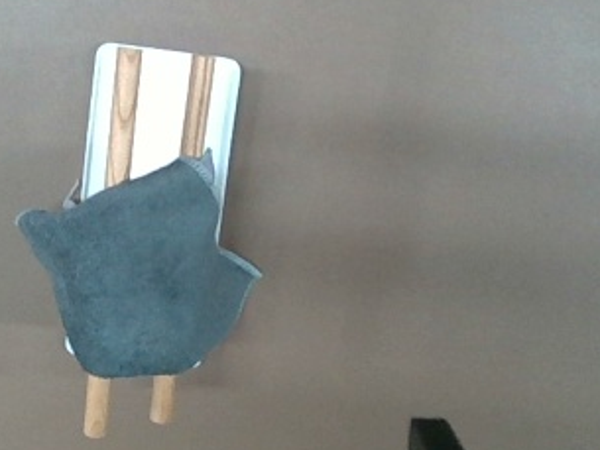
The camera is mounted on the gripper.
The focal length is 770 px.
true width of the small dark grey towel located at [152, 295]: 10.6 centimeters.
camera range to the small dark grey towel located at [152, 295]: 46.2 centimeters.
